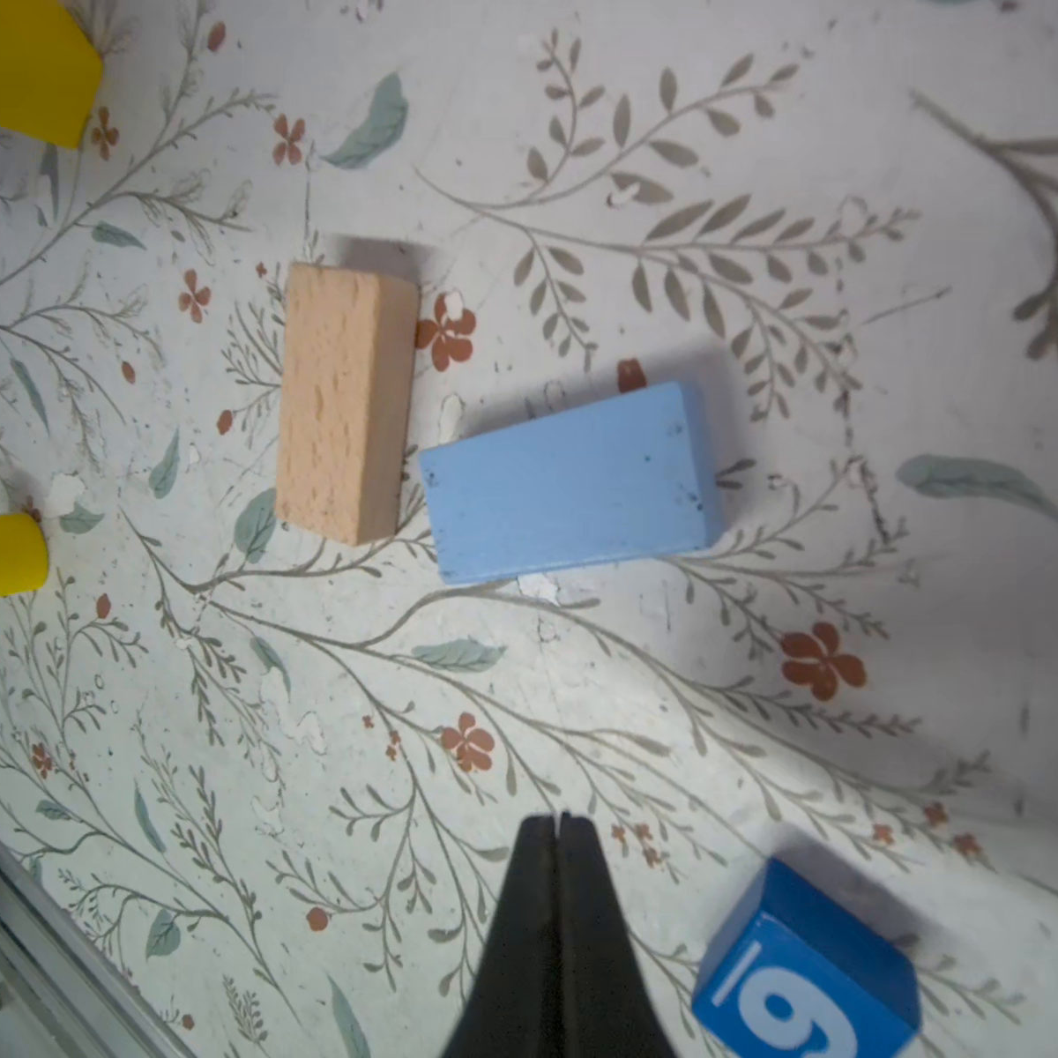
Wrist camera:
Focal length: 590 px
Looking at the image, the blue numbered cube at 805,971 is positioned relative to the yellow cube at 11,70 in this vertical direction: down.
Measured against the tan brick at 344,402, the light blue brick at 569,480 falls to the right in the image.
In image terms, the vertical direction the blue numbered cube at 805,971 must move to reach the tan brick at 344,402 is up.
To bring the blue numbered cube at 805,971 to the horizontal middle of the image, push it to the left.
For it to be horizontally centred in the picture, the yellow cube at 11,70 would have to travel to the right.
Vertical direction of the yellow cube at 11,70 from the light blue brick at 569,480 in the frame: up
Judged by distance to the camera, the yellow cube at 11,70 versus the blue numbered cube at 805,971 is farther.
